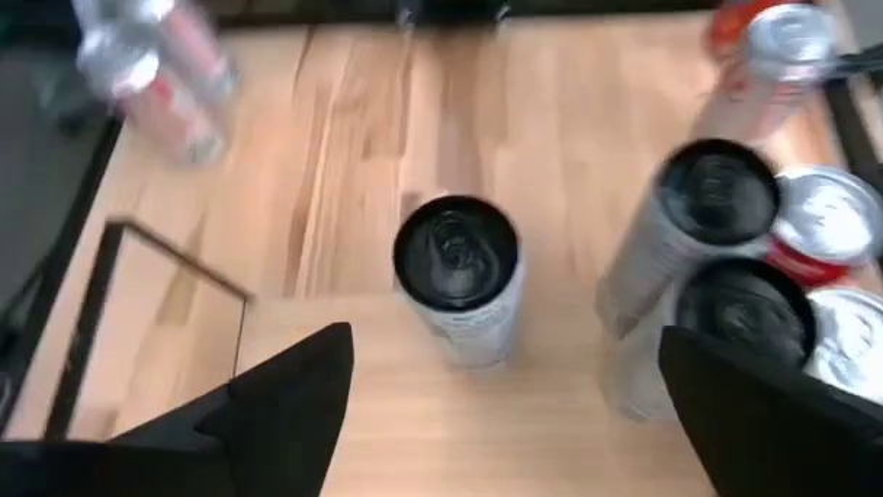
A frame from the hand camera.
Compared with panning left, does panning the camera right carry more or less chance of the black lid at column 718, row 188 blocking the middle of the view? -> More
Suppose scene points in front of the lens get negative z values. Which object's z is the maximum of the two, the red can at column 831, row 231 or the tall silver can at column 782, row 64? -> The red can
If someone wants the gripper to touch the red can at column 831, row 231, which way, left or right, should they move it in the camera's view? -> Right
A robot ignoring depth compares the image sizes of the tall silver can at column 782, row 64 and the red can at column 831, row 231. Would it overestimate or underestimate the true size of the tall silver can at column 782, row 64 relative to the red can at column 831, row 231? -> Underestimate
